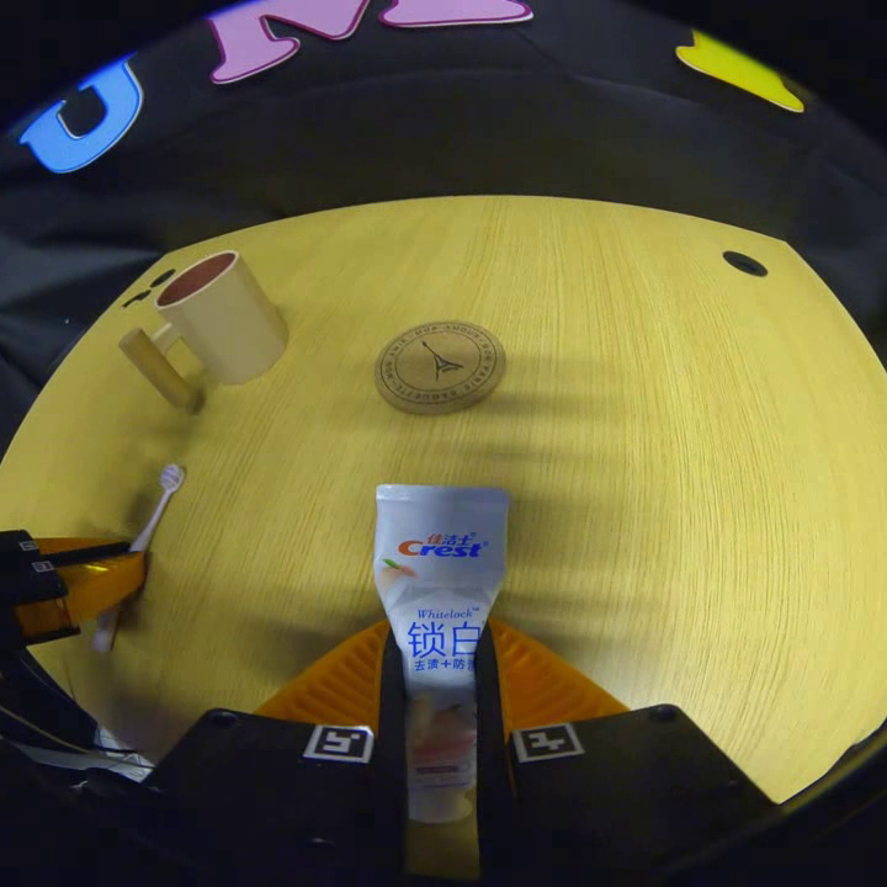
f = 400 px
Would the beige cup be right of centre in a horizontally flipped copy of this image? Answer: Yes.
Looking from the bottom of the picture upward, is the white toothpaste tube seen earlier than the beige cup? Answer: Yes.
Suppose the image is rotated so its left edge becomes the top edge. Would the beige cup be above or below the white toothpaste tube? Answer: Above.
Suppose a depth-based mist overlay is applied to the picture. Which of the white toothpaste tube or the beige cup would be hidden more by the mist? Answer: The beige cup.
